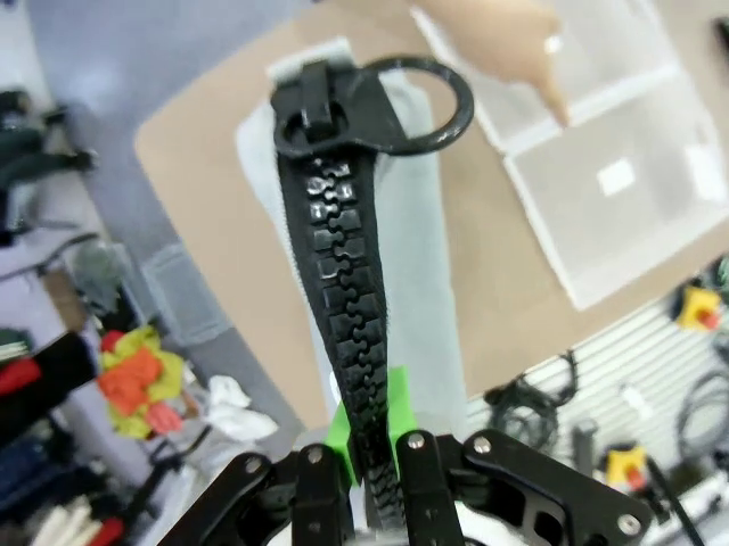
What depth would a depth sensor at the camera report for the surface at (42,72)?
Answer: 48.4 inches
I'd like the distance from the camera to the surface at (302,99).
Answer: 4.3 inches
hey which is further back, the surface at (319,414) or the surface at (83,382)
Answer: the surface at (83,382)
